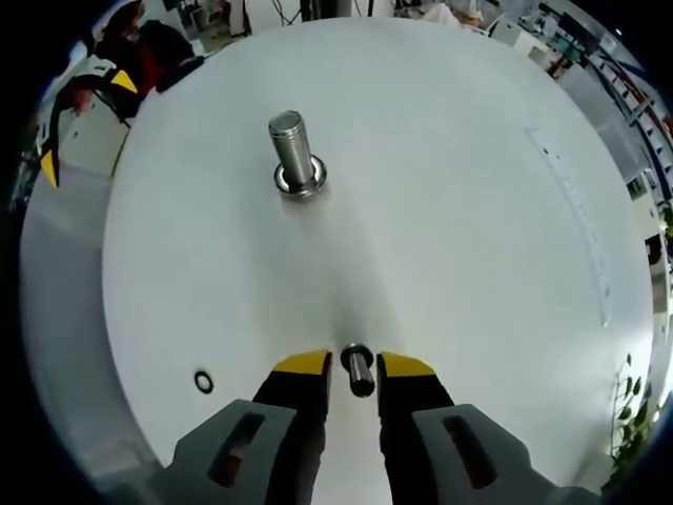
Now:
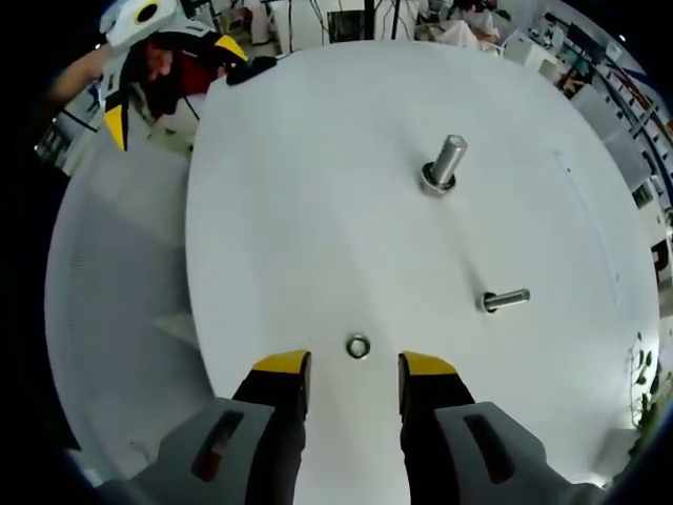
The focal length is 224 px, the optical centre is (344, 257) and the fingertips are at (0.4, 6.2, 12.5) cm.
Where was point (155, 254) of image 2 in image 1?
[87, 271]
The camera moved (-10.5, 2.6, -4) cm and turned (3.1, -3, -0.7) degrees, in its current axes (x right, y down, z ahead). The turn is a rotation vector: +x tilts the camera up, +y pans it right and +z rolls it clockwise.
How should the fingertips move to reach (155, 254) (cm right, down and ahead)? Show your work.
Same point in image 1: (87, 271)
Lens distortion: too large to triangulate
Depth: about 17.7 cm
Right of the camera: about -20.4 cm
Down from the camera: about -0.4 cm
From the fingertips = (right, down, depth) - fingertips = (-20.4, -0.4, 17.7) - (0.4, 6.2, 12.5) = (-20.8, -6.6, 5.2) cm
Would closing now pinch that exact spot? no
